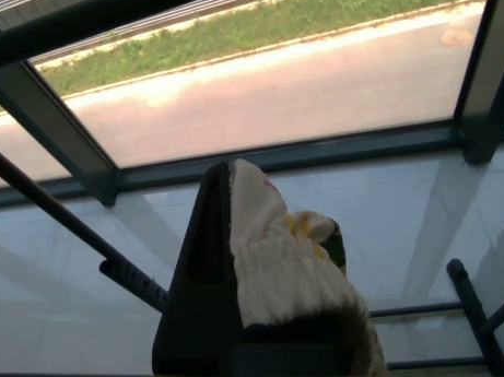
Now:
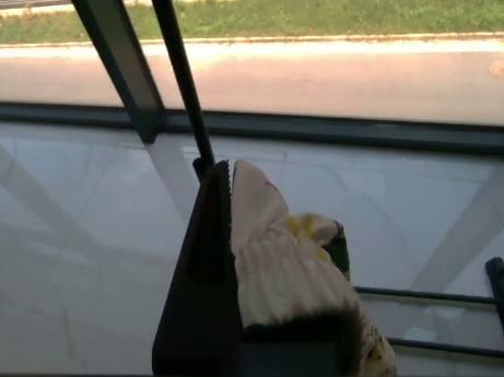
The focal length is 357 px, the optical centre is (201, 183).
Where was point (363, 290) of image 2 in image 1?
hidden
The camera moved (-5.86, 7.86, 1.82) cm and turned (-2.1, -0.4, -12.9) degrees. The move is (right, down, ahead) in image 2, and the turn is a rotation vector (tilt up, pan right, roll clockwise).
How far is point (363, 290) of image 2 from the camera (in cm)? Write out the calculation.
Match in image 1: hidden, so can't triangulate
Depth by eye ≈ 78.0 cm
